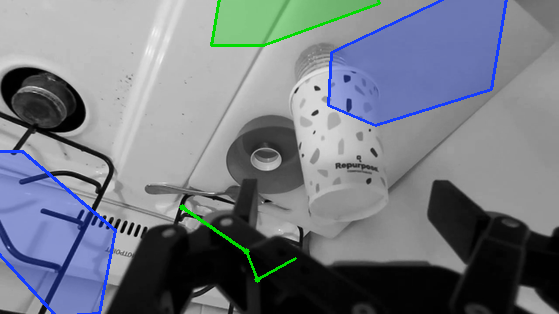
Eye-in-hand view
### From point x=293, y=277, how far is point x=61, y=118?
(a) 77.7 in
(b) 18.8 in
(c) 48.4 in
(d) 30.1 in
b

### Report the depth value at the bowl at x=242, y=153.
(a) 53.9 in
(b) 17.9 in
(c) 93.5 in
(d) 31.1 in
b

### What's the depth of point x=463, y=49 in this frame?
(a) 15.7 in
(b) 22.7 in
a

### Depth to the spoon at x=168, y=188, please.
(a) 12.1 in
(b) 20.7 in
b

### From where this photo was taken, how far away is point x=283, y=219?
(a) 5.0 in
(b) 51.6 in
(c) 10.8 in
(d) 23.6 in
d

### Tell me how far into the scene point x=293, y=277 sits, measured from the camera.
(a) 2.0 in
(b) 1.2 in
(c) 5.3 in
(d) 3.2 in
d

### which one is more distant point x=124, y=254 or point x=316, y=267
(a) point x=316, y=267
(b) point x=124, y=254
b

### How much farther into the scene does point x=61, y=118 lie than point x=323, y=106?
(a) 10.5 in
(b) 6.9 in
b

